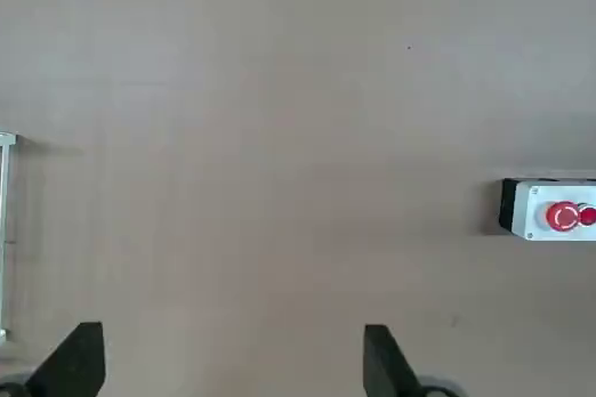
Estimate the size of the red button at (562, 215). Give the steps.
True size ≈ 3.7 cm
Edge pixels: (562, 201), (562, 231)
Size in pixels = 231 - 201 = 30 px
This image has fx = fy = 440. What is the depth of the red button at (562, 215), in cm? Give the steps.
Distance = focal length · true size / size in pixels = 440 · 3.7 / 30 = 54.3 cm
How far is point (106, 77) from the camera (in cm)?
59.6
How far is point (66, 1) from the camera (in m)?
0.581
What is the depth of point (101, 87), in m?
0.599
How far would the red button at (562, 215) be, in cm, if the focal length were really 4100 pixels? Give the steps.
Distance = focal length · true size / size in pixels = 4100 · 3.7 / 30 = 505.7 cm
